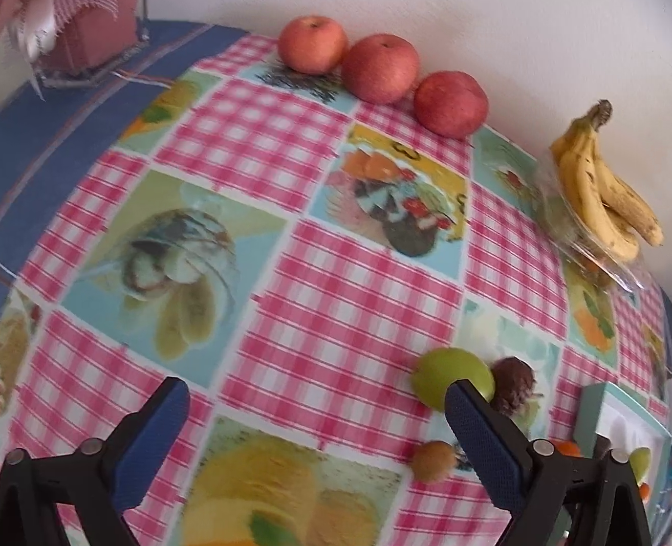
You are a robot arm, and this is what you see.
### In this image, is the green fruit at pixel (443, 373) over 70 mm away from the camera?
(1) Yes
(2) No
1

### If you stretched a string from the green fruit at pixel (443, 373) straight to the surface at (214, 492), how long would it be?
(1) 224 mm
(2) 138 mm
2

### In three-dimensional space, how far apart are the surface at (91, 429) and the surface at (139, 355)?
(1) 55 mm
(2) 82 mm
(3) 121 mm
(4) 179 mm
1

